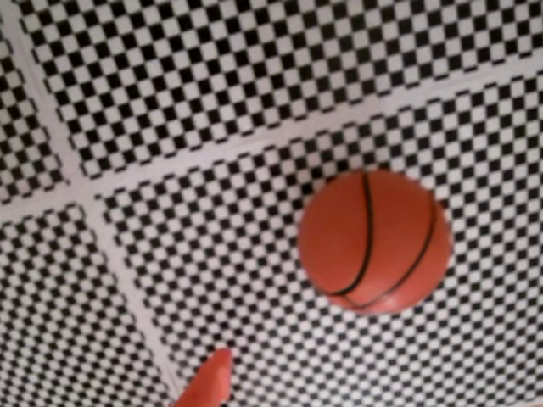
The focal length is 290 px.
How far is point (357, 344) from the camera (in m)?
0.183
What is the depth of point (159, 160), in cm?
14.1
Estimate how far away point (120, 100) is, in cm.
13.1
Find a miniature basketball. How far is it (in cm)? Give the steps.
Pixel: (373, 242)
Opposite edges: (298, 241), (450, 241)
Span in pixels = 450 − 298 = 152 px
Actual span ≈ 5.5 cm
Depth = focal length × actual span / span in pixels = 290 × 5.5 / 152 = 10.5 cm
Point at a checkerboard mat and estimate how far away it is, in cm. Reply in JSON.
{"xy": [213, 102], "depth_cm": 13.2}
